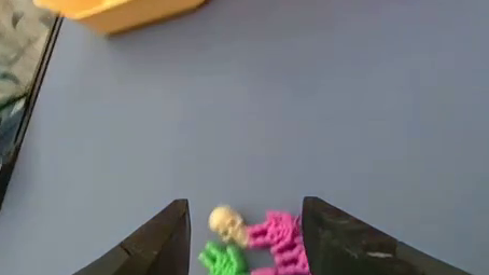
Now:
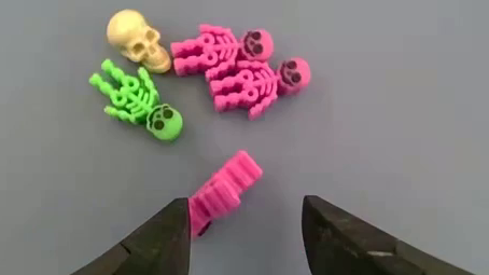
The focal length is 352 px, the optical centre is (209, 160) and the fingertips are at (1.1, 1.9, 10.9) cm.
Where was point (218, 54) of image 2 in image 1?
[278, 234]
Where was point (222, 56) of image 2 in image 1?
[281, 235]
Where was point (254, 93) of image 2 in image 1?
[306, 265]
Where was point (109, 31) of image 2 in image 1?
[209, 222]
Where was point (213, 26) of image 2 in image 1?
[274, 211]
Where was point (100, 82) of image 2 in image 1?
[204, 259]
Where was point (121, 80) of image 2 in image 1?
[216, 256]
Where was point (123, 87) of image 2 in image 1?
[217, 262]
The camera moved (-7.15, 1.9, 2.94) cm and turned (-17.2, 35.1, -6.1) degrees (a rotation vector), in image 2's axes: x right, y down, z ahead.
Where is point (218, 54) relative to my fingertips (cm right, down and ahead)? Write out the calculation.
Same point in image 1: (278, 234)
Lens distortion: small
Without the rotation = (278, 234) rotated by (17.2, -35.1, 6.1) degrees = (49, 120)
Parallax in x = 49 − 218 = -169 px
Pixels from centre = 49 − 209 = -160 px
Depth = (focal length × move right − pixels from centre × move ahead) ÷ parallax = (352 × (-7.15) − (-160) × 2.94) ÷ (-169) = (-2516.8 − (-470.4)) ÷ (-169) = -2046.4 ÷ (-169) = 12.1 cm
Right of the camera = (x − centre x) × depth ÷ focal length = (218 − 209) × 12.1 ÷ 352 = 0.3 cm
Down from the camera = (y − centre y) × depth ÷ focal length = (54 − 160) × 12.1 ÷ 352 = -3.6 cm
Offset = (right, down, depth) − fingertips = (0.3, -3.6, 12.1) − (1.1, 1.9, 10.9) = (-0.8, -5.5, 1.2) cm
Between the fingers? no
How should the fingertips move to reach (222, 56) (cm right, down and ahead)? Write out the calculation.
Same point in image 1: (281, 235)
Lens distortion: small
Without the rotation = (281, 235) rotated by (17.2, -35.1, 6.1) degrees = (52, 122)
Parallax in x = 52 − 222 = -170 px
Pixels from centre = 52 − 209 = -157 px
Depth = (focal length × move right − pixels from centre × move ahead) ÷ parallax = (352 × (-7.15) − (-157) × 2.94) ÷ (-170) = (-2516.8 − (-461.58)) ÷ (-170) = -2055.22 ÷ (-170) = 12.1 cm
Right of the camera = (x − centre x) × depth ÷ focal length = (222 − 209) × 12.1 ÷ 352 = 0.4 cm
Down from the camera = (y − centre y) × depth ÷ focal length = (56 − 160) × 12.1 ÷ 352 = -3.6 cm
Offset = (right, down, depth) − fingertips = (0.4, -3.6, 12.1) − (1.1, 1.9, 10.9) = (-0.7, -5.5, 1.2) cm
Between the fingers? no
